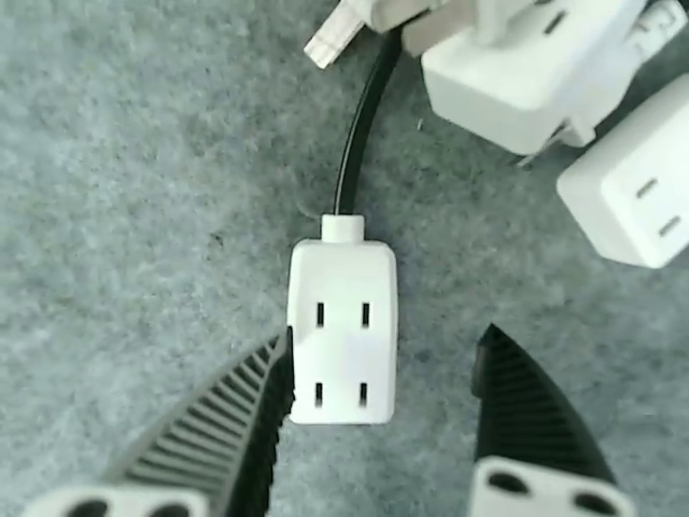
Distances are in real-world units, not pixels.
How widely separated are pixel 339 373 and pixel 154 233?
0.184 feet

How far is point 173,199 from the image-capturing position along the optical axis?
0.114m

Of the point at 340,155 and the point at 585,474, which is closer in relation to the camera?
the point at 585,474

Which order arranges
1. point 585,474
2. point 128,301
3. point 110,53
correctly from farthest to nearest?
point 128,301 > point 110,53 > point 585,474

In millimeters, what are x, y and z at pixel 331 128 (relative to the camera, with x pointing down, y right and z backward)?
(-28, -1, -109)

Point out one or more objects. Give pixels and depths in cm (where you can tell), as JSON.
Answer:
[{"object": "white two-outlet socket block", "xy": [342, 327], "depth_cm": 11.9}, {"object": "bulky white plug", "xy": [528, 65]}]

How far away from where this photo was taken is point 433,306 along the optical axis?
4.93 inches

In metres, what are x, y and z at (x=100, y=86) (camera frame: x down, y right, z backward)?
(-0.035, -0.049, -0.104)

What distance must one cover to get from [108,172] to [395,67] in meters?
0.068

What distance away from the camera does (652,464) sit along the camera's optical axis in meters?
0.148

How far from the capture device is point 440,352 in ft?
0.425

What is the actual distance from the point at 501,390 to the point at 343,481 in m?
0.068

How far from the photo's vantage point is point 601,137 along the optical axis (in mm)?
115

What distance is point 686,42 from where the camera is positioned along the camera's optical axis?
4.37 inches

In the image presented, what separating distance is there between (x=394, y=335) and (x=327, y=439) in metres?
0.040

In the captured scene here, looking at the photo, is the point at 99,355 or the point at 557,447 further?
the point at 99,355

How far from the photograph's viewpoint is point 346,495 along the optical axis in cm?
14.3

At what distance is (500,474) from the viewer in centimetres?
7.4
